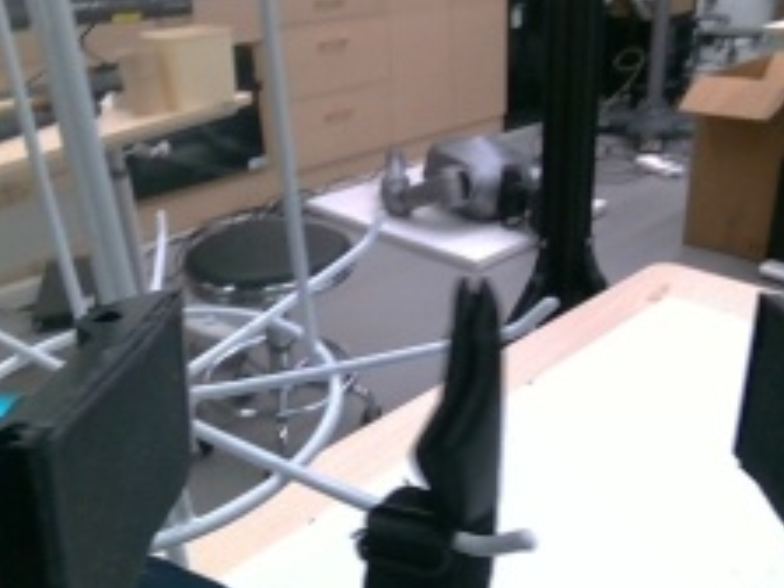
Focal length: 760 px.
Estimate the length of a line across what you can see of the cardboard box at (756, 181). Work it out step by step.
Physical size: about 61.4 cm
Edge pixels: (744, 255), (777, 55)
Apparent size = sqrt((777 - 744)^2 + (255 - 55)^2) = 203 px
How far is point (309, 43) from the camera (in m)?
2.839
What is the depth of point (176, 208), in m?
2.688
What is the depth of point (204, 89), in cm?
157.5
